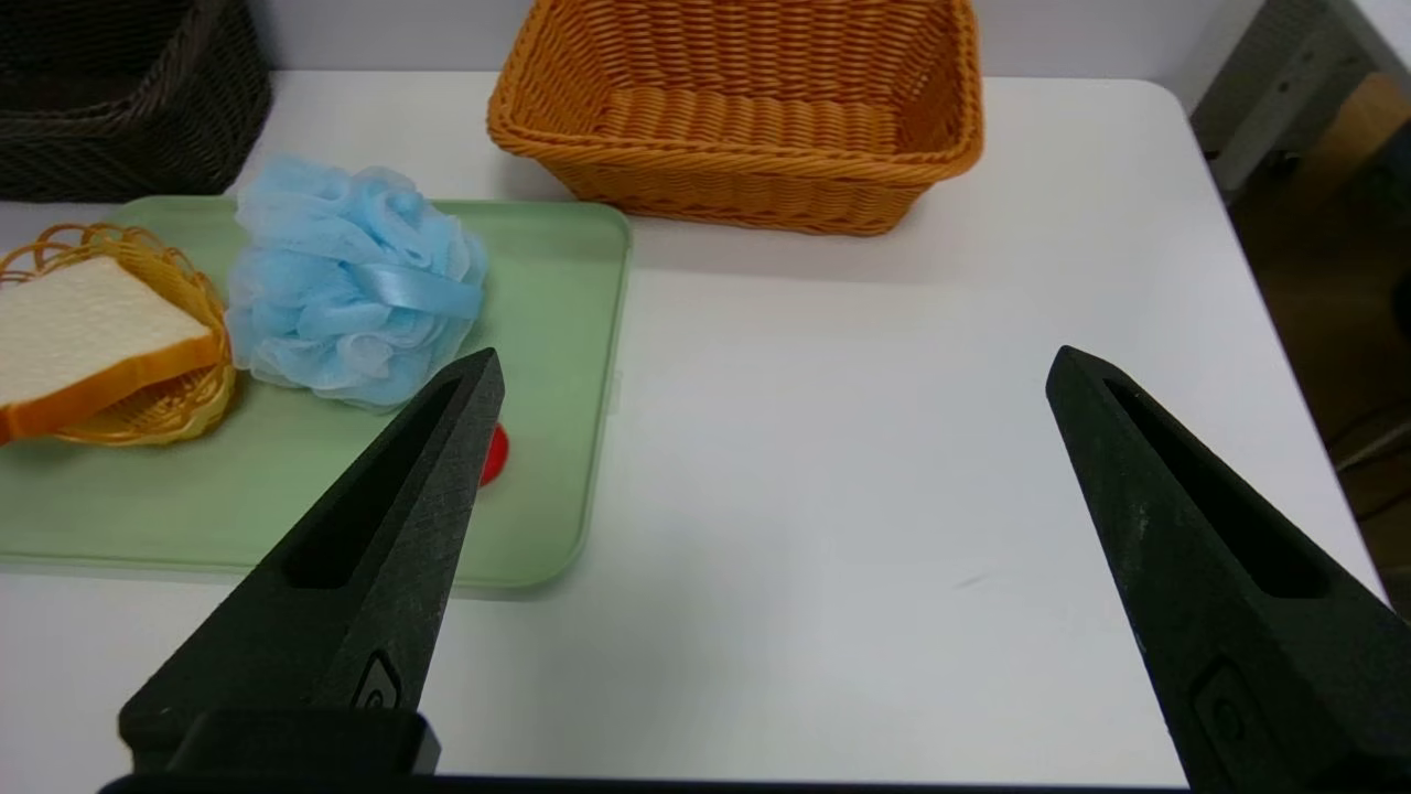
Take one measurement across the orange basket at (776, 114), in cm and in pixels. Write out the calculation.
Actual size ~ 28.7 cm
Edges: (489, 117), (981, 117)
Size in the image = 981 - 489 = 492 px
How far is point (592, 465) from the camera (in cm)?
39.8
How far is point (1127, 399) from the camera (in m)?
0.10
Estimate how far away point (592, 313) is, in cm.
45.2
